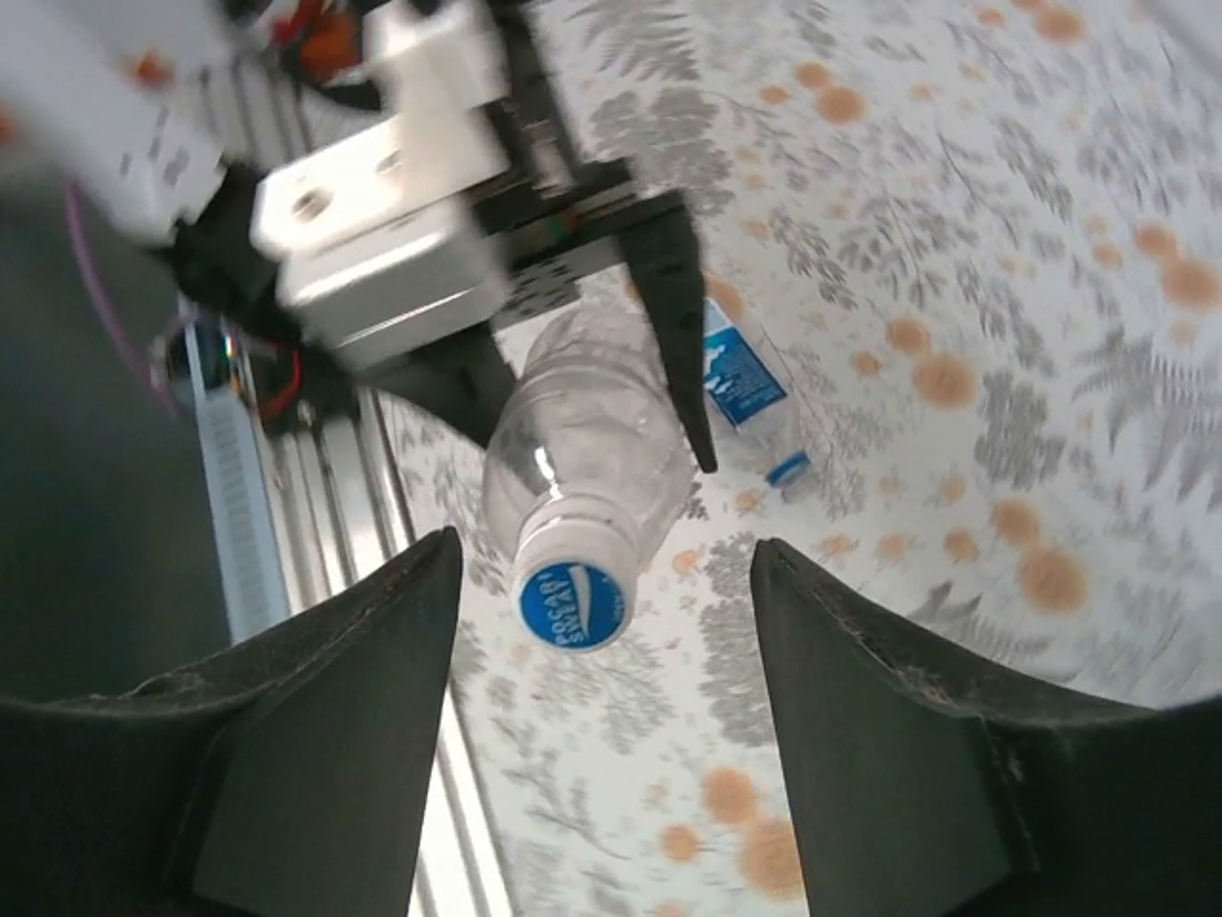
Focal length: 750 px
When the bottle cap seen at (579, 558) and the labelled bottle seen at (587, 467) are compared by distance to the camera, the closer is the bottle cap.
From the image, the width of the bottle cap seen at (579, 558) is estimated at 0.028 m.
